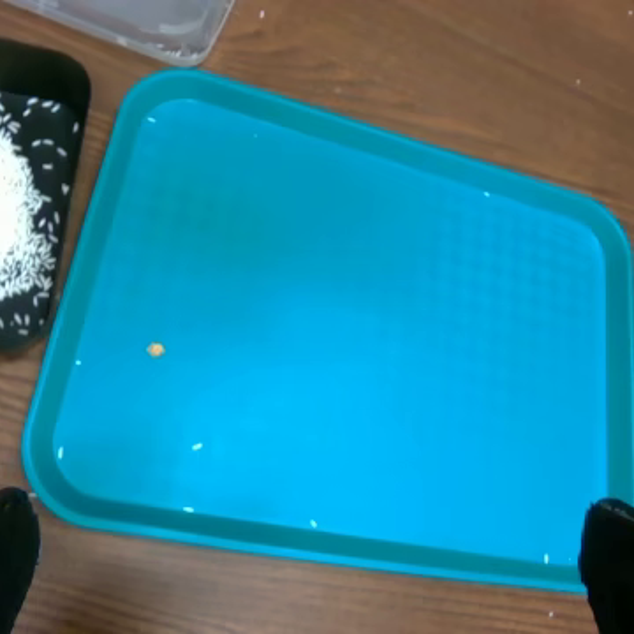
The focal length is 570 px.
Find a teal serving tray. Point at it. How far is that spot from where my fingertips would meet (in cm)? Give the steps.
Where the fingertips would meet: pixel (305, 520), depth: about 9.5 cm
Teal serving tray: pixel (374, 416), depth: about 38.2 cm
Ahead = object depth - fingertip depth = 38.2 - 9.5 = 28.7 cm
Right of the fingertips: about 4.3 cm
Down from the fingertips: about 3.2 cm
Distance = sqrt(ahead^2 + right^2 + down^2) = sqrt(28.7^2 + 4.3^2 + 3.2^2) = 29.2 cm
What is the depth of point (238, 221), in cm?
38.8
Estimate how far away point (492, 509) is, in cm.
38.9
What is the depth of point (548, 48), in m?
0.523
